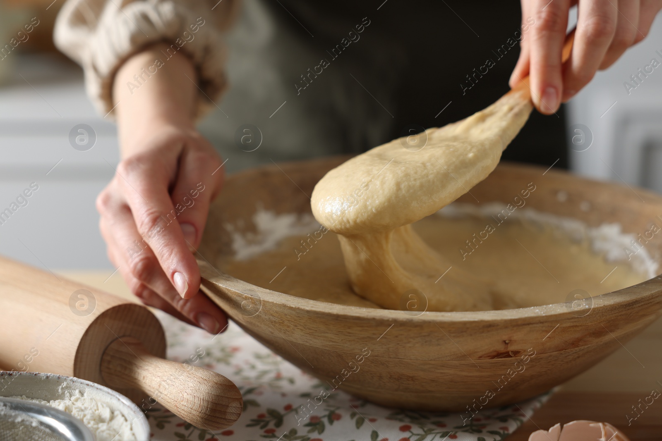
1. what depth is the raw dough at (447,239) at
49.9 centimeters
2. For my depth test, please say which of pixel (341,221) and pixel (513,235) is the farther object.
Pixel (513,235)
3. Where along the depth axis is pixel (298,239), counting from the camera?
48.4 centimeters
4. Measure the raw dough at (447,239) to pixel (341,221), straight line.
14.2 centimeters
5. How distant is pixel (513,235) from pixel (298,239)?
12.3 centimeters
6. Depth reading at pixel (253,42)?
60.4 centimeters
